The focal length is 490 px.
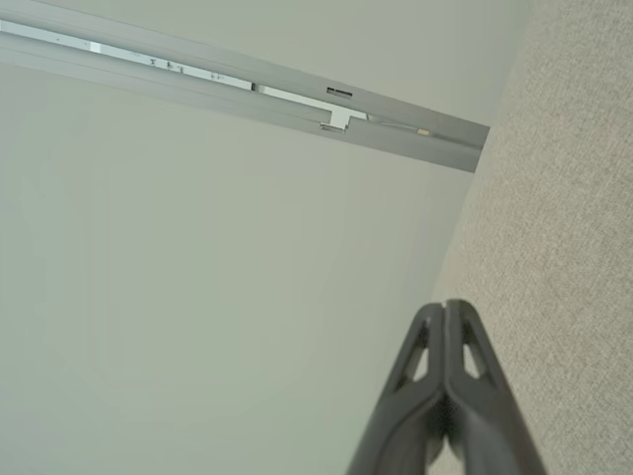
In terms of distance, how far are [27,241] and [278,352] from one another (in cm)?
40.6

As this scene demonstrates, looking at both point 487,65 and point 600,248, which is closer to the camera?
point 600,248

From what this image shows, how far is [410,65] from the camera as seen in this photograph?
68.3 centimetres

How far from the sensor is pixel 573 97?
248 mm

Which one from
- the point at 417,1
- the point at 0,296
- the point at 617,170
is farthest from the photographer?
the point at 0,296

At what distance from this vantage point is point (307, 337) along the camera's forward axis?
881 mm

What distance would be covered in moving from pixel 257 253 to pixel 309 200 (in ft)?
0.401

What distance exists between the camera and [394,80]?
69.4 cm

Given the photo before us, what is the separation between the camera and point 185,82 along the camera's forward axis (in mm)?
702

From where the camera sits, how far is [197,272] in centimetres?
82.9

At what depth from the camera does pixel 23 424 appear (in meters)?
0.957

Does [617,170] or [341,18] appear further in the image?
[341,18]

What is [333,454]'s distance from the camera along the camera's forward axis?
100.5 centimetres

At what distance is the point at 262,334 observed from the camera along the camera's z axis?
34.59 inches

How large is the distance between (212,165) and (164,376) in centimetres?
39.8

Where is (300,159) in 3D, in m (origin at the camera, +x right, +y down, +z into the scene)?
(-0.020, -0.111, 0.748)

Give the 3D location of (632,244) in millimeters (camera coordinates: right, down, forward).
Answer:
(127, 2, 176)

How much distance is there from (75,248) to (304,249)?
0.331 metres

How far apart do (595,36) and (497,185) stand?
122mm

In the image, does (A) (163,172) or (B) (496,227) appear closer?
(B) (496,227)

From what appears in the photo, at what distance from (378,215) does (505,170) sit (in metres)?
0.451

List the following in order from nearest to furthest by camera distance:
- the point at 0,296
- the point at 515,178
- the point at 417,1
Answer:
the point at 515,178 < the point at 417,1 < the point at 0,296

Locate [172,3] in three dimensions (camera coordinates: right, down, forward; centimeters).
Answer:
(-17.0, -28.6, 67.2)
